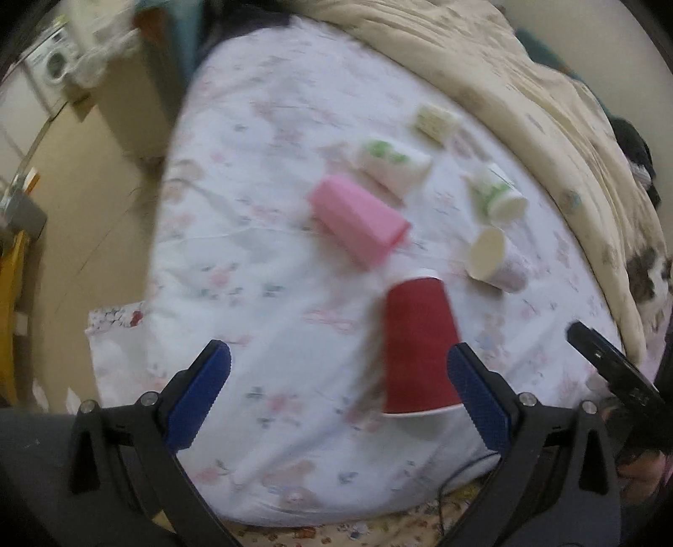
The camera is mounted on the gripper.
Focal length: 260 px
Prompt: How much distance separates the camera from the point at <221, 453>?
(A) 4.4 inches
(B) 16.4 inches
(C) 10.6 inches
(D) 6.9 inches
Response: (D)

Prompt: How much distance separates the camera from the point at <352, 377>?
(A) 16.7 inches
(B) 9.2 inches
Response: (B)

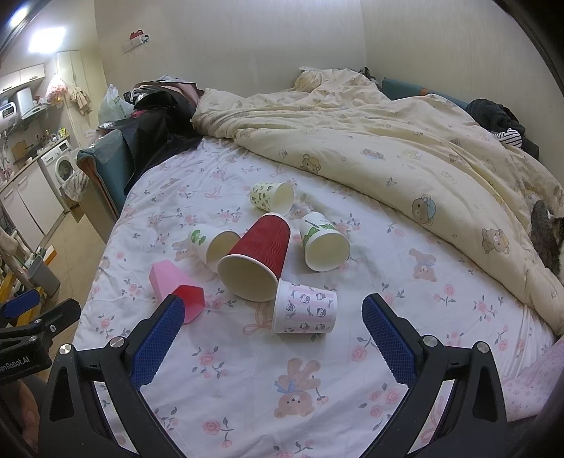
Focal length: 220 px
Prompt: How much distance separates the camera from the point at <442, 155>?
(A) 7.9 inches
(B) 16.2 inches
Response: (B)

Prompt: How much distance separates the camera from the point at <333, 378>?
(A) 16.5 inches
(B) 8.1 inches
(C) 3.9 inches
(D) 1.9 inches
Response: (B)

